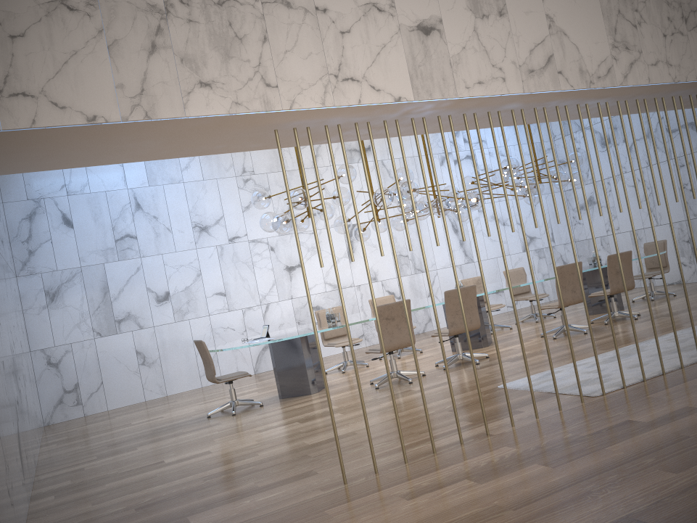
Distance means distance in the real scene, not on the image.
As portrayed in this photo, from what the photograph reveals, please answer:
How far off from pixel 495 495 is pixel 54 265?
933 centimetres

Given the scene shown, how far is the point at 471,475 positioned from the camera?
13.1ft

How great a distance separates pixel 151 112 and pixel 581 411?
12.4 feet

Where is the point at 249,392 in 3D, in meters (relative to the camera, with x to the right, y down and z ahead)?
(-1.50, 1.99, 9.76)

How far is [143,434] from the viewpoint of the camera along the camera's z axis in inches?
307

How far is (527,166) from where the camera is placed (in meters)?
15.2

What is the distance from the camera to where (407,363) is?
944 centimetres

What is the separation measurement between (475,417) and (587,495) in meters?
2.11

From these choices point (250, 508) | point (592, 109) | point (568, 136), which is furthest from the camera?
point (568, 136)

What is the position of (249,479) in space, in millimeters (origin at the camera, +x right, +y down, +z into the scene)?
(-762, 1670, 4910)

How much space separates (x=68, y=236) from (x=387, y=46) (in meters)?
8.24

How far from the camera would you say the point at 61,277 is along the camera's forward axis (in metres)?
10.8

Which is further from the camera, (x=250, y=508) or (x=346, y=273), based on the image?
(x=346, y=273)

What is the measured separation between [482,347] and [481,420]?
4329 millimetres

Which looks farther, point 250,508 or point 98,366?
point 98,366

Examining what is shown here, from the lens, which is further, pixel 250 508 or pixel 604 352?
pixel 604 352

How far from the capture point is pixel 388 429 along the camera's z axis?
18.4 feet

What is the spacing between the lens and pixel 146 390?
36.7 feet

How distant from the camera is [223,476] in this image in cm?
514

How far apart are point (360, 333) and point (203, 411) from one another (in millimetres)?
4829

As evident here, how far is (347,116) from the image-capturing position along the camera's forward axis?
4.63 meters

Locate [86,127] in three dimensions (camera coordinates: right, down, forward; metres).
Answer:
(-1.51, -0.77, 3.71)

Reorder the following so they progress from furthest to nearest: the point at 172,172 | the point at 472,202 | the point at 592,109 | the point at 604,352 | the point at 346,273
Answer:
the point at 346,273
the point at 172,172
the point at 472,202
the point at 604,352
the point at 592,109
